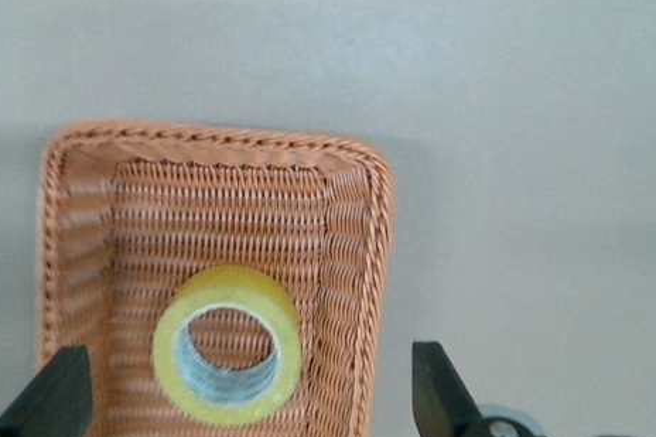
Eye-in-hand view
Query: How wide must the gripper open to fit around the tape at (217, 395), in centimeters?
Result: approximately 10.8 cm
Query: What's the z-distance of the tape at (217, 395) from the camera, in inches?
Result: approximately 16.6 in
